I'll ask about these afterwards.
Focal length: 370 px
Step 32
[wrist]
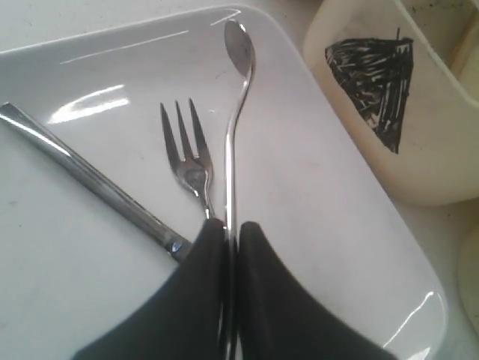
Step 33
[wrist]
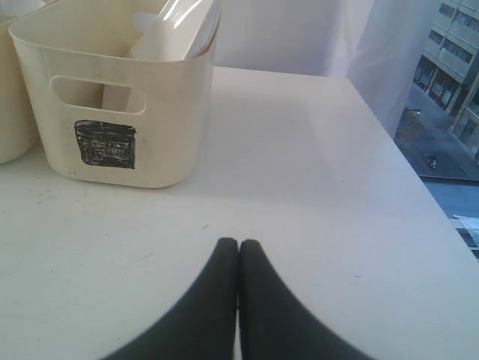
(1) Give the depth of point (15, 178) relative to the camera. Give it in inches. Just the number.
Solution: 15.2
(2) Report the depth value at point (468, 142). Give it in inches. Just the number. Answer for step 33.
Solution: 82.9
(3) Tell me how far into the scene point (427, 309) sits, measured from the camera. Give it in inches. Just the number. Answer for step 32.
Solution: 8.1
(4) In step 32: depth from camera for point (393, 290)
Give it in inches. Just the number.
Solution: 8.1
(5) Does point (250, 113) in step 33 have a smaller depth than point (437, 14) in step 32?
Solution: no
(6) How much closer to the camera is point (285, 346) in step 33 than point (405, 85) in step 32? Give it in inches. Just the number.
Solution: 4.7
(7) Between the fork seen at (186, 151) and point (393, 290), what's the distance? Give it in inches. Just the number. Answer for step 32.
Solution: 5.5
